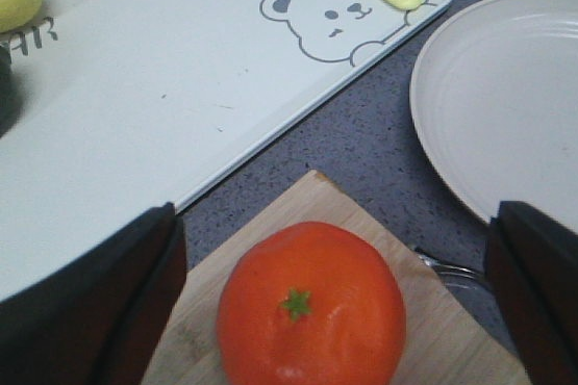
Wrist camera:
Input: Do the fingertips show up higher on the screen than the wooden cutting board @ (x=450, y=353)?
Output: yes
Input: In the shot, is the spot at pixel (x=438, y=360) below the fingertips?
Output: yes
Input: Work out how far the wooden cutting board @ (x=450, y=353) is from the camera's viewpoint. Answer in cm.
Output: 21.6 cm
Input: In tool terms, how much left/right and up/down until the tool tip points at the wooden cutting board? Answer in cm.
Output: 5.0 cm to the right, 9.5 cm down
